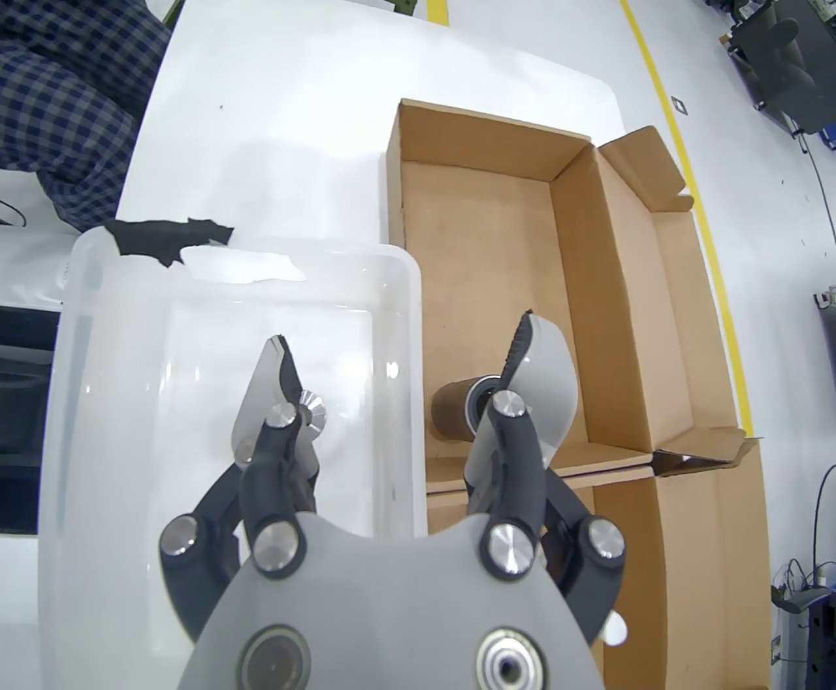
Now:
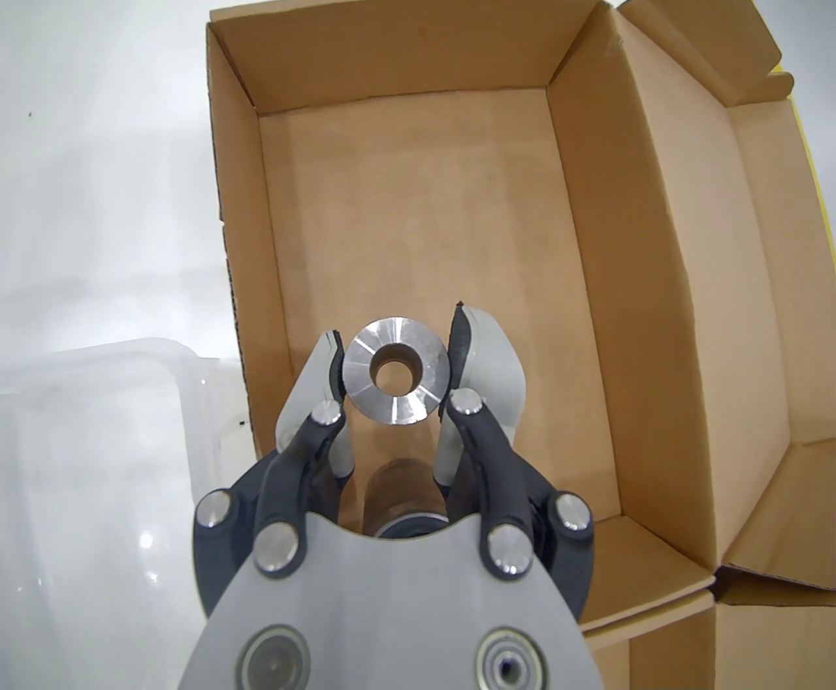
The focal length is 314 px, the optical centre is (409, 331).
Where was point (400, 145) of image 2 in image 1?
[469, 196]
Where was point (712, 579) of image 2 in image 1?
[650, 456]
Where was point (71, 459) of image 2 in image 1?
[212, 351]
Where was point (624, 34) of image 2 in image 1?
[599, 162]
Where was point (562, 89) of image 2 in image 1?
[560, 185]
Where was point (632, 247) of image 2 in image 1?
[596, 271]
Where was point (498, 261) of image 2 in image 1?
[519, 272]
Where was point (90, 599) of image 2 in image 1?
[191, 475]
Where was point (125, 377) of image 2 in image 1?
[273, 299]
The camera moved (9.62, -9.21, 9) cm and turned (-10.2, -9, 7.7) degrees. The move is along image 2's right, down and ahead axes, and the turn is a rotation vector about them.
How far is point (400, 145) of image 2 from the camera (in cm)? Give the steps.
Same point in image 1: (469, 196)
Lens distortion: small
With the camera's turn undone = (469, 196) rotated by (10.2, 9, -7.7) degrees = (506, 104)
Parallax in x = 506 − 400 = 106 px
Pixels from centre = 506 − 409 = 97 px
Depth = (focal length × move right − pixels from centre × move ahead) / parallax = (314 × 9.62 − 97 × 9) / 106 = (3020.68 − 873) / 106 = 2147.68 / 106 = 20.3 cm
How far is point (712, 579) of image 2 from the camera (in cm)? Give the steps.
Same point in image 1: (650, 456)
Lens distortion: too large to triangulate
Depth ≈ 13.7 cm
